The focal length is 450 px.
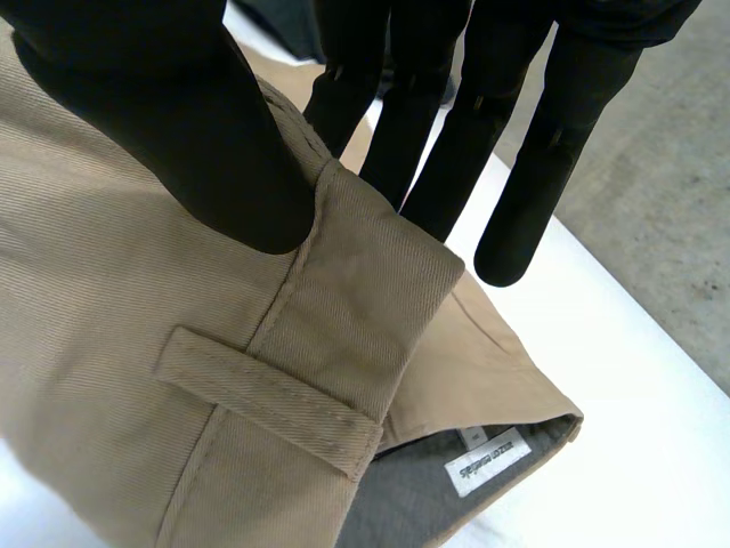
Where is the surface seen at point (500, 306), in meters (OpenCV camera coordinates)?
(0.118, 0.031, 0.381)

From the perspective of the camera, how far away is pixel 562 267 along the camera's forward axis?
0.53 metres

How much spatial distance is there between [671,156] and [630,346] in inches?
10.46

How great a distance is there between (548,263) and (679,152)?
0.24 meters

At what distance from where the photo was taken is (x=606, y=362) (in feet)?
1.37

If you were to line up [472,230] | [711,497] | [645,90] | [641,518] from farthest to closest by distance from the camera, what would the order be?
[645,90], [472,230], [711,497], [641,518]

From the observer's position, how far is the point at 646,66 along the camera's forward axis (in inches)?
22.77

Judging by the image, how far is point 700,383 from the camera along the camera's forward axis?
523 mm

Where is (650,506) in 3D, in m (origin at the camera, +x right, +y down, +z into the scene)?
(0.194, 0.158, 0.298)

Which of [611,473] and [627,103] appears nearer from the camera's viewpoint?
[611,473]

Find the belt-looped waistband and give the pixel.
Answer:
[343,308]

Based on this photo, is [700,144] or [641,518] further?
[700,144]

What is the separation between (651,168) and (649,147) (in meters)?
0.03

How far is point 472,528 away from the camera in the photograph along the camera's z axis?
215 millimetres

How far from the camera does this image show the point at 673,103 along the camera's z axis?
1.841ft

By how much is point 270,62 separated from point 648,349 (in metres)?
0.52

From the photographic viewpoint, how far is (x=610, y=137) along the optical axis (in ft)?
2.01

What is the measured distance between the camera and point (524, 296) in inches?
16.55
